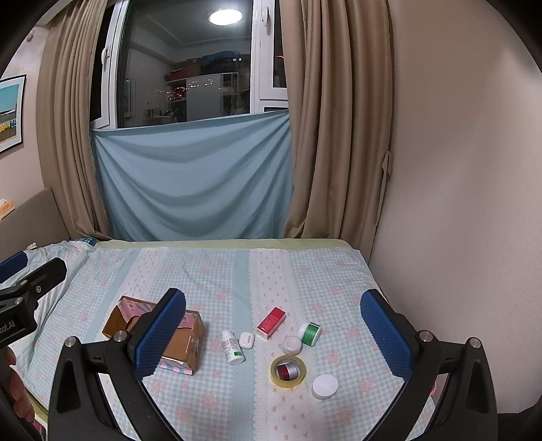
what is distance between the spot at (253, 283) and the tape roll near (288, 370)
~39.0 cm
what is distance between the spot at (279, 106) and the spot at (395, 202)
~74.1 cm
what is distance between the spot at (275, 223) and the spot at (324, 117)
~69.1 cm
